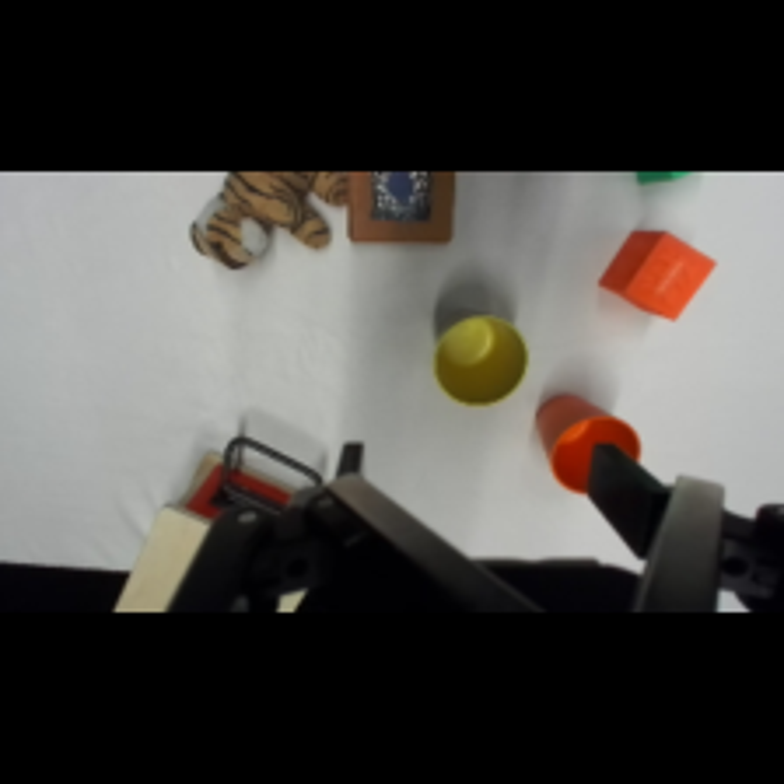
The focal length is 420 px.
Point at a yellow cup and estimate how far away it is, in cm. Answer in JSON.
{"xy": [481, 362], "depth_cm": 42.8}
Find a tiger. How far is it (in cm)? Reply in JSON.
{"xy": [232, 229], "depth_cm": 35.0}
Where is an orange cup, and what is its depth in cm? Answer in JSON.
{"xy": [568, 428], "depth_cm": 38.1}
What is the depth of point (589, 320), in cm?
42.3
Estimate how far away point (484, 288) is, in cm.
41.3
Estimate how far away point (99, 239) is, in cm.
39.9
